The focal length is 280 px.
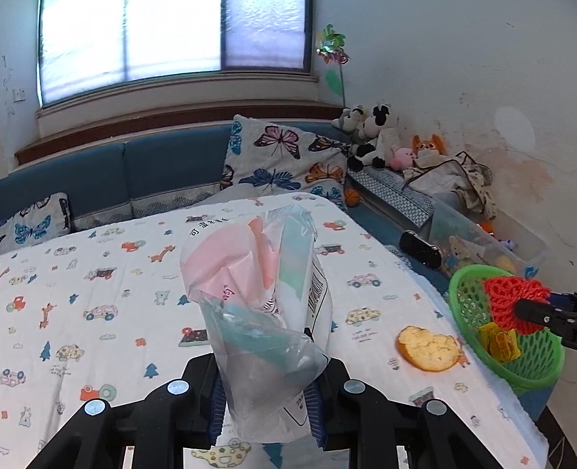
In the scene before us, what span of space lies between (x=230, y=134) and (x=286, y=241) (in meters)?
1.218

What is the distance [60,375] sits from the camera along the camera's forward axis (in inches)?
8.03

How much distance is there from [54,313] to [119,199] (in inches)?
38.18

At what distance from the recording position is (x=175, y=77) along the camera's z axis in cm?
154.1

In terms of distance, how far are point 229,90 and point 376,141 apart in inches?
42.26

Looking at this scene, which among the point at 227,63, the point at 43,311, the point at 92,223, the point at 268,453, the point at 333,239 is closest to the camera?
the point at 268,453

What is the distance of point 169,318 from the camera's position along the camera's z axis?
0.996 feet

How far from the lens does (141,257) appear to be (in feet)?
1.319

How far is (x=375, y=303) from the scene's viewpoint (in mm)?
352

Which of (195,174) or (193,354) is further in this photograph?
(195,174)

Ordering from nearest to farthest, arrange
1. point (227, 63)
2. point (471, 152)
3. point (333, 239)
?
point (333, 239), point (471, 152), point (227, 63)

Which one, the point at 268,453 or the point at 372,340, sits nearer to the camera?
the point at 268,453

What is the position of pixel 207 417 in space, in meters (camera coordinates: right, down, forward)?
(-0.022, 0.051, 0.063)

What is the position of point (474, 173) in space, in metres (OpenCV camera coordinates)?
(0.730, -0.257, 0.897)

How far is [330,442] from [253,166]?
1182 millimetres

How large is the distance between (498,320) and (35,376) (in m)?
0.507

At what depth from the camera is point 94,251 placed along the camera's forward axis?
408 mm

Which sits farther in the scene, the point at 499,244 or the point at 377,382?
the point at 499,244

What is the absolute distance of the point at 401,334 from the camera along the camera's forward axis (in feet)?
0.958

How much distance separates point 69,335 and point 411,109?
4.994ft

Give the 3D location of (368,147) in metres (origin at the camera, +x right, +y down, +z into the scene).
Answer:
(0.413, -0.450, 1.334)

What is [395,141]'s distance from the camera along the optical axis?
4.133 feet

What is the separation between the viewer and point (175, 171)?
1.161m
